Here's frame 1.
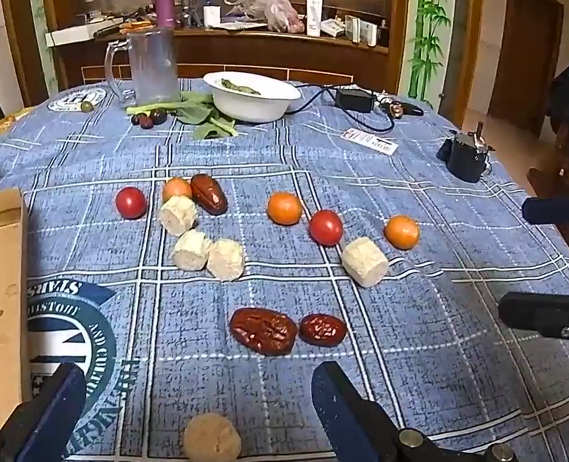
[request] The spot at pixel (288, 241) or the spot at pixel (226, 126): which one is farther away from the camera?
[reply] the spot at pixel (226, 126)
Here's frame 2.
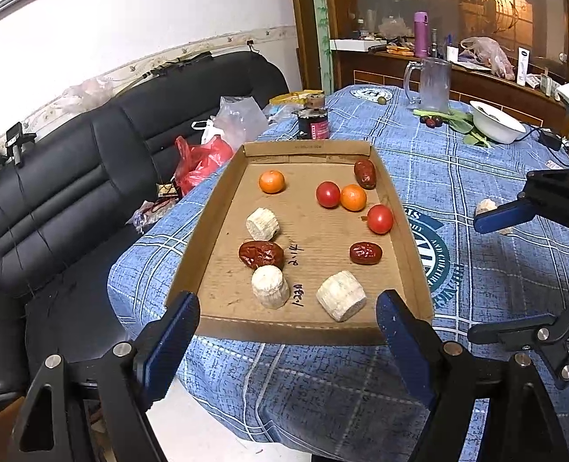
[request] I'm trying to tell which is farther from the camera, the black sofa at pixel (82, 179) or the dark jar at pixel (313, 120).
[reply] the black sofa
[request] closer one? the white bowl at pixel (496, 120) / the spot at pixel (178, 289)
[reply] the spot at pixel (178, 289)
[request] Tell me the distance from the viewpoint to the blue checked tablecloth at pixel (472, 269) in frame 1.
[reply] 31.8 cm
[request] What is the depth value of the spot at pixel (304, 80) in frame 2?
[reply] 150.3 cm
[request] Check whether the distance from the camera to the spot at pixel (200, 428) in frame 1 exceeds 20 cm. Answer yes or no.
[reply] no
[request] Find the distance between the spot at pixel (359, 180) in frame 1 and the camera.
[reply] 42.3 cm
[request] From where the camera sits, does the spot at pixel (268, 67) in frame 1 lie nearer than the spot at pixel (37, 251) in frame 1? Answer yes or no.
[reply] no
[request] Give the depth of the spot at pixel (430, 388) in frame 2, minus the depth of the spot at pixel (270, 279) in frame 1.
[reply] -21.4 cm
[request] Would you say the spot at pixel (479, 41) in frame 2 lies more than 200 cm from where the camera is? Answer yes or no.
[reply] no
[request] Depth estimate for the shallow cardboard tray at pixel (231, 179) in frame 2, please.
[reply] 35.7 cm
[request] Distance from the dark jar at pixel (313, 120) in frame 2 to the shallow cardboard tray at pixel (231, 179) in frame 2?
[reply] 19.9 cm
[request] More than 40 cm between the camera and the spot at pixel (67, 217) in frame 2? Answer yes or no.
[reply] yes
